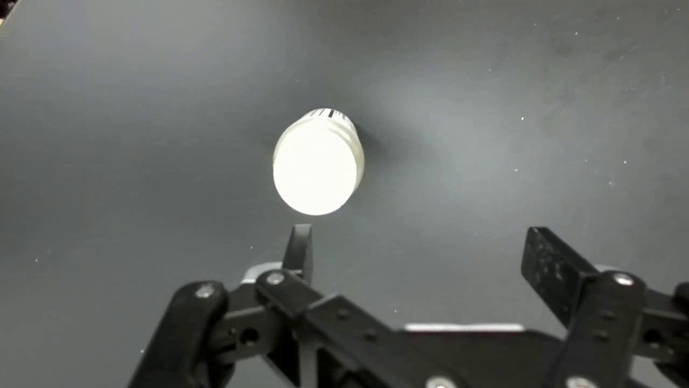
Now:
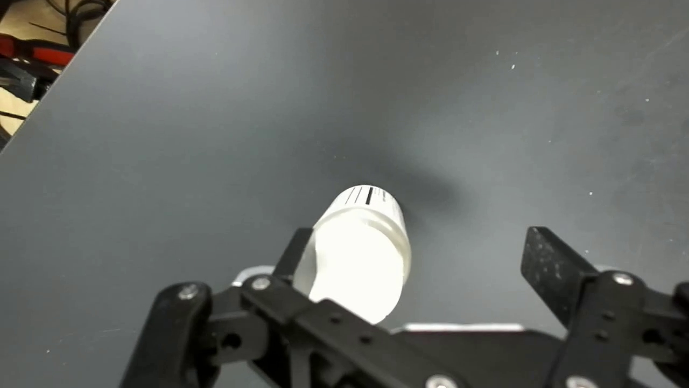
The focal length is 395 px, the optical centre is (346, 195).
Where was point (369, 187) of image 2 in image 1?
[331, 109]
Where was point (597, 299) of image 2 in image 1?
on the gripper
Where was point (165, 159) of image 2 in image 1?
[136, 80]
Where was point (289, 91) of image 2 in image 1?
[253, 16]
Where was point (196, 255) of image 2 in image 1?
[171, 172]
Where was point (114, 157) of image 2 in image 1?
[86, 78]
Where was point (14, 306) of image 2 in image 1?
[0, 219]
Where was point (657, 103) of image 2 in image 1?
[584, 37]
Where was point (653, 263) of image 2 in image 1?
[570, 180]
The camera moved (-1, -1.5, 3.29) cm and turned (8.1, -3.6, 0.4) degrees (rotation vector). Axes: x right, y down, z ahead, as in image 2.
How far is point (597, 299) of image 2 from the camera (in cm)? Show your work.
In image 1: it moves with the camera, so can't triangulate
Estimated depth ≈ 10.0 cm
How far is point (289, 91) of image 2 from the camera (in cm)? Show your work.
In image 1: (253, 16)
Lens distortion: small
Corrected for the turn = (253, 16) rotated by (-8.1, 3.6, -0.4) degrees = (282, 82)
Parallax in y = 82 - 91 = -9 px, too small to triangulate
Estimated depth ≈ 25.4 cm
